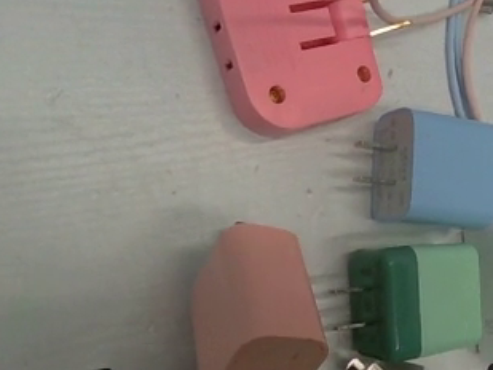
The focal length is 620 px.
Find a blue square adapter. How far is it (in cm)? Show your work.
Location: (434, 160)
Edges: (431, 223), (441, 115)
Size in pixels = sqrt((441 - 431)^2 + (223 - 115)^2) = 108 px
Actual size: about 3.9 cm
Distance = focal length * actual size / size in pixels = 620 * 3.9 / 108 = 22.4 cm
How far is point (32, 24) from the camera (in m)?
0.183
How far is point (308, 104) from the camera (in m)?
0.211
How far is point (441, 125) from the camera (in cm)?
22.6
